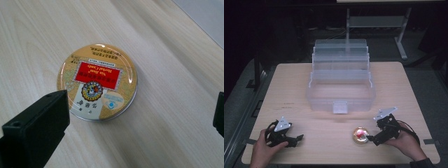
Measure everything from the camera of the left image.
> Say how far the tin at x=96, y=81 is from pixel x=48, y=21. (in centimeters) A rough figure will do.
11 centimeters
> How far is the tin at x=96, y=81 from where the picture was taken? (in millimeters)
133 millimeters
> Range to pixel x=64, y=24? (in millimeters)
184 millimeters
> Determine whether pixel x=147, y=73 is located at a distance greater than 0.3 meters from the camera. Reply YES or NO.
NO
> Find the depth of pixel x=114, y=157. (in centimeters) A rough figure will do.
13 centimeters
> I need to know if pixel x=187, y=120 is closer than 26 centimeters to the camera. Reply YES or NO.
YES
